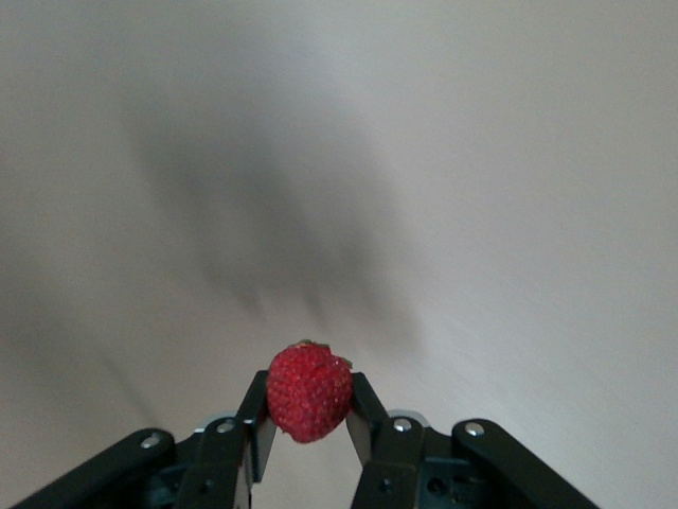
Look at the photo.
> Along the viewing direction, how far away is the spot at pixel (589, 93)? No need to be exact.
About 211 millimetres.
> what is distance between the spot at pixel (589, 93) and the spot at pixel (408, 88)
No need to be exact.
About 94 millimetres.
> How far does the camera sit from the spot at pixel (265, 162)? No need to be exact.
About 226 millimetres.
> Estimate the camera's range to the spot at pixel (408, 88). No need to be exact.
About 220 millimetres.
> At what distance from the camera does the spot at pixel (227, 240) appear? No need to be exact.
About 226 millimetres.
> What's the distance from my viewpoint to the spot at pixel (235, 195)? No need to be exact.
About 227 millimetres.
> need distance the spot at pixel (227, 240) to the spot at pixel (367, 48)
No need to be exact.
About 130 millimetres.
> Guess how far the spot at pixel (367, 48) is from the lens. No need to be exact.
About 223 millimetres.
